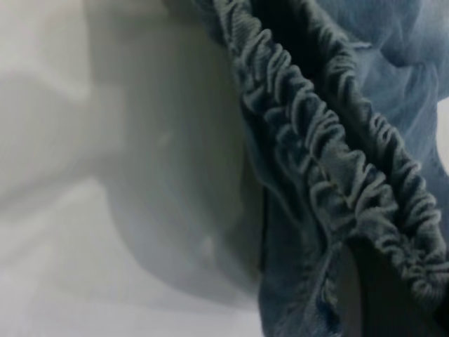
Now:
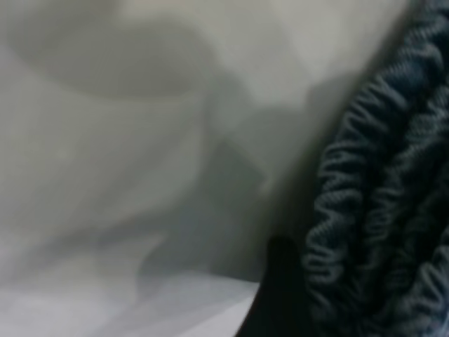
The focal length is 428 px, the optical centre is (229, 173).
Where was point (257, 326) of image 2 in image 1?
on the gripper
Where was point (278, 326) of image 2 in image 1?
on the gripper
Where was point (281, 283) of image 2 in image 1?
on the gripper
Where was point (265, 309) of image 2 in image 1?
on the gripper
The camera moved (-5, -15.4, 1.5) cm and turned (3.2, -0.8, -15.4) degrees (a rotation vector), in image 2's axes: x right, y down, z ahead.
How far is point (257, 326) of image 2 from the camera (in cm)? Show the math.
In image 1: it moves with the camera, so can't triangulate
Depth by eye ≈ 8.2 cm
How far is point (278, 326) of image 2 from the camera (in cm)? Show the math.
In image 1: it moves with the camera, so can't triangulate
Depth by eye ≈ 8.2 cm
